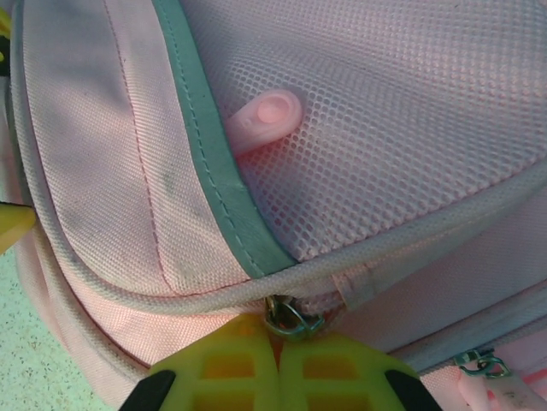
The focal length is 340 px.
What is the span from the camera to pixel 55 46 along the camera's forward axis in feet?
0.374

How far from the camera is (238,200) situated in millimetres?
77

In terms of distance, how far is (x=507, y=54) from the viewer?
7.8cm

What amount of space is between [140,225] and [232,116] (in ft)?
0.122

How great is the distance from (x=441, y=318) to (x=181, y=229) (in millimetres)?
81

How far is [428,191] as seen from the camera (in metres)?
0.071

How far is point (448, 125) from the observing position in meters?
0.077

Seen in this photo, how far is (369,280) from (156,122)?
69 millimetres

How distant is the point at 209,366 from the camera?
0.068 metres

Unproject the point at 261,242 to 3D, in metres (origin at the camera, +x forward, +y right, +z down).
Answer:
(0.074, -0.003, 0.007)

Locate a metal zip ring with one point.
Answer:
(291, 321)

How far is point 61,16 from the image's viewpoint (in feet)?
0.393

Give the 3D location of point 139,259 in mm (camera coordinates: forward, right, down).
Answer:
(83, -33, 13)

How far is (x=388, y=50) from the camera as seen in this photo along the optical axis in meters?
0.089

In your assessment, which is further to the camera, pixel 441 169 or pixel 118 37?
pixel 118 37

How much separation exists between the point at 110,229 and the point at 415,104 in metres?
0.083

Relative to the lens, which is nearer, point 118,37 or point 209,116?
point 209,116
